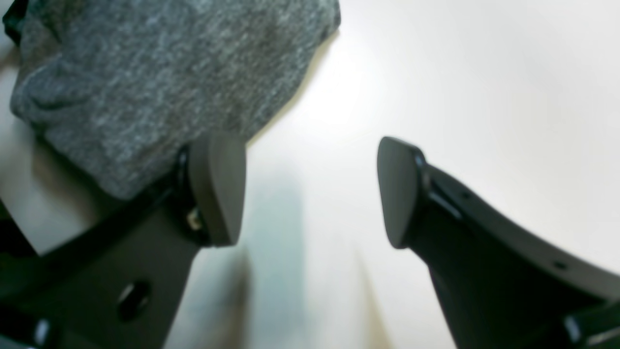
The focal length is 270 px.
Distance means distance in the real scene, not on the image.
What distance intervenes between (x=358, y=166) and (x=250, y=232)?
76 mm

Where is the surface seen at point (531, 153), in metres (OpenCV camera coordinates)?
(0.146, -0.014, 0.174)

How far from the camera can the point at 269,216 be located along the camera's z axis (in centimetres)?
15.4

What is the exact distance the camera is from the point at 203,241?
0.085 metres

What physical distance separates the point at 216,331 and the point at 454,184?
134 mm

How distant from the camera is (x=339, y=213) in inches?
6.17

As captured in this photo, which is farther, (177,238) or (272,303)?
(272,303)

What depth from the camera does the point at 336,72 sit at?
0.601 feet

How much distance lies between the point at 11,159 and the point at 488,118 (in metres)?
0.302

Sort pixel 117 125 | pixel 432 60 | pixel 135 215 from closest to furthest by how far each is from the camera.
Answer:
pixel 135 215
pixel 117 125
pixel 432 60

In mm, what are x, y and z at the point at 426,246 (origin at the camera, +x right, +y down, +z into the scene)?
(34, 21, 79)

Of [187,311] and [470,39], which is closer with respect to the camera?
[187,311]

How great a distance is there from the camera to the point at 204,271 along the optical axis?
14.5 centimetres

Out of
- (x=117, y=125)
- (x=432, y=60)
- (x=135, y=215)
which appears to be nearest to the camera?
(x=135, y=215)

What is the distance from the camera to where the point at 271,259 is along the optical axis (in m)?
0.148

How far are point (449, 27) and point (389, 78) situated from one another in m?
0.068

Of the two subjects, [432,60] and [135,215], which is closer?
[135,215]

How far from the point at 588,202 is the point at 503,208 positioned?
2.27 inches

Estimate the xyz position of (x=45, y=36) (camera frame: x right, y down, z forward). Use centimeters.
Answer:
(-14.8, -7.7, 14.5)

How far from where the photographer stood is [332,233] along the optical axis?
153mm

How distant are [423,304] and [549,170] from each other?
0.399 feet

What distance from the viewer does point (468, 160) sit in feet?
0.559

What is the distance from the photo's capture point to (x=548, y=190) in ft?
0.548
